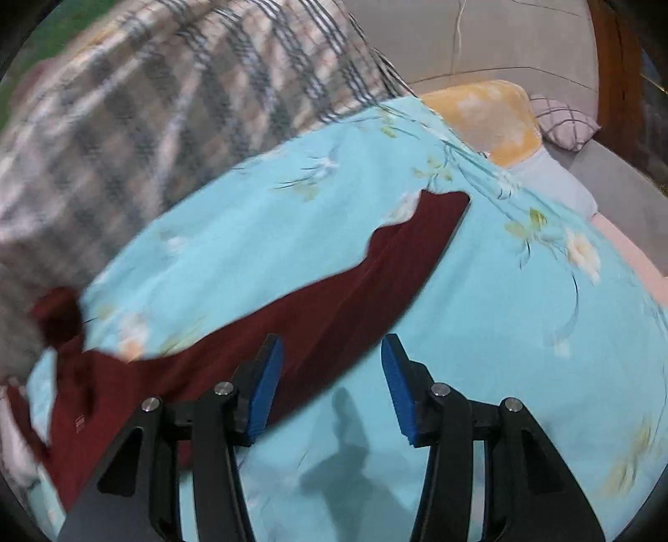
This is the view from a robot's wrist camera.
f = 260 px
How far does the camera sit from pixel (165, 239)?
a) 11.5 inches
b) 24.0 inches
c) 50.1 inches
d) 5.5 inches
a) 11.5 inches
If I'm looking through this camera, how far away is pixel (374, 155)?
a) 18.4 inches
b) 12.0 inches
b) 12.0 inches
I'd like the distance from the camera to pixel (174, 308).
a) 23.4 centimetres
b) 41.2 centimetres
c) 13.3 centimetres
a) 23.4 centimetres
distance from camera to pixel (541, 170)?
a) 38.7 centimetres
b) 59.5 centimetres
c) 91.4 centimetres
a) 38.7 centimetres
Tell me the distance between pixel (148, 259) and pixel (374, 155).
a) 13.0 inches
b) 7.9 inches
a) 13.0 inches
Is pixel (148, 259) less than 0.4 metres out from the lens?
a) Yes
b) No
a) Yes
